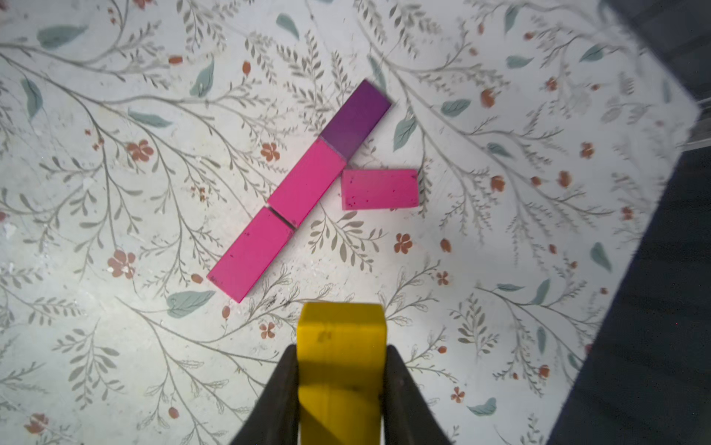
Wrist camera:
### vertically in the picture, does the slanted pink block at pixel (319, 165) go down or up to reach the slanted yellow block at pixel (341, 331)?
down

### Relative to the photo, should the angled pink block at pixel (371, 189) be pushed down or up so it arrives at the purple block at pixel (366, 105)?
up

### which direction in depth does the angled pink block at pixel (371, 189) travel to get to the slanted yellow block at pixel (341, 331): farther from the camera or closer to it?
closer

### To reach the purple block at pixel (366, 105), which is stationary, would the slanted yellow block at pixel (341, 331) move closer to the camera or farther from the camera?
farther

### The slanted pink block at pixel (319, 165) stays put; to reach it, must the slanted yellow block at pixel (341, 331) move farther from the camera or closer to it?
farther

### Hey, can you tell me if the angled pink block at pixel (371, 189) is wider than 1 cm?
yes

